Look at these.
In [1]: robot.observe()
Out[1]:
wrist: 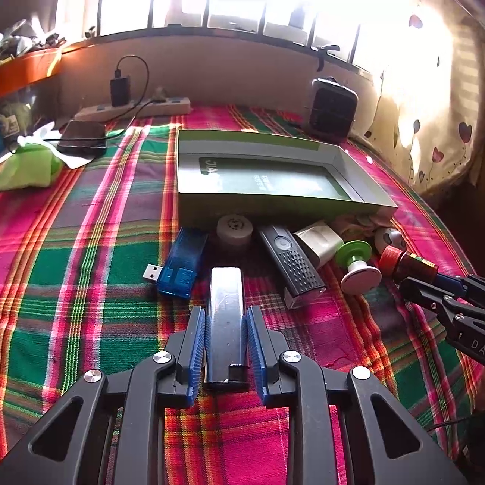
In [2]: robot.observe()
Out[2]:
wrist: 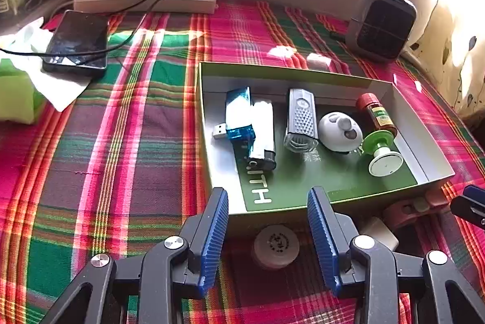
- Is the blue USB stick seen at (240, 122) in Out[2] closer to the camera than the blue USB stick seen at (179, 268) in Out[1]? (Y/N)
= N.
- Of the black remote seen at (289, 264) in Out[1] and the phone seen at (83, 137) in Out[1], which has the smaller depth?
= black remote
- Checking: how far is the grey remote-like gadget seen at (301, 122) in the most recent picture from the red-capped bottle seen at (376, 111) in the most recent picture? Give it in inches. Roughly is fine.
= 4
